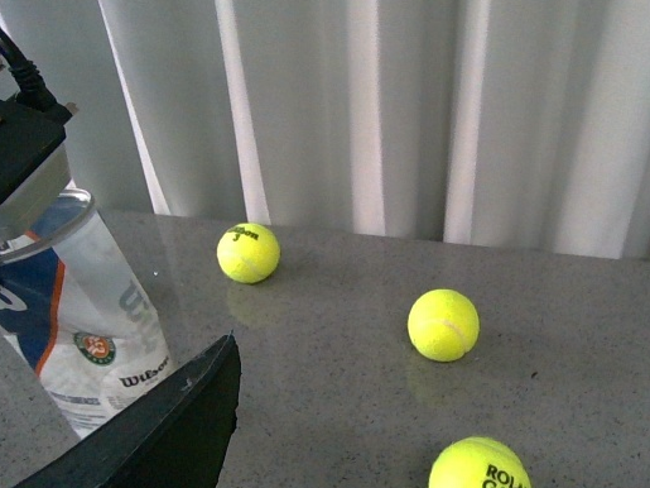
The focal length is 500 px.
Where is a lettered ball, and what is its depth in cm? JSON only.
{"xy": [246, 247], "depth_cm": 55.4}
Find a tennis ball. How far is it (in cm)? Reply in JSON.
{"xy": [480, 487], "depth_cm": 30.0}
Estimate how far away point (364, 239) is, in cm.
68.5
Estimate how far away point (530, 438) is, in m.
0.410
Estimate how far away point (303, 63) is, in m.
0.608
